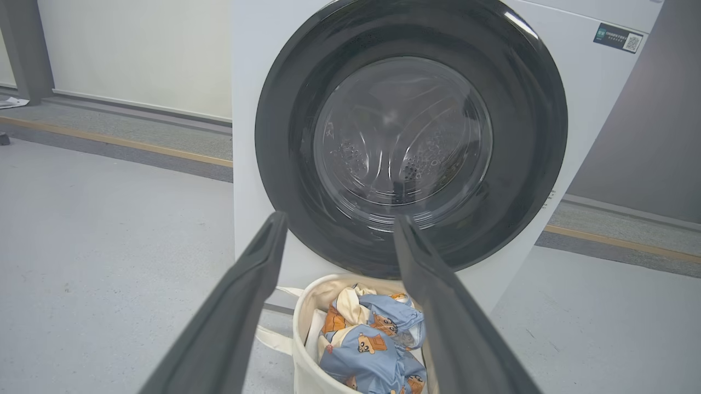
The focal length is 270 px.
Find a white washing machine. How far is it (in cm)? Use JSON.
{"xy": [422, 105], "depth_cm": 42.4}
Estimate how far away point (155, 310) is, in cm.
65.3
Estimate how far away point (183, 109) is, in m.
1.424
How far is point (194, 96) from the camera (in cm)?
138.3
